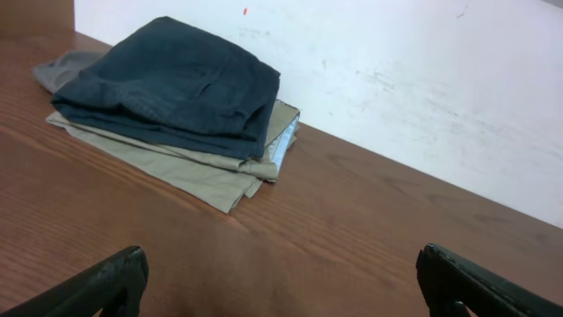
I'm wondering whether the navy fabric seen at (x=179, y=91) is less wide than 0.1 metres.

nope

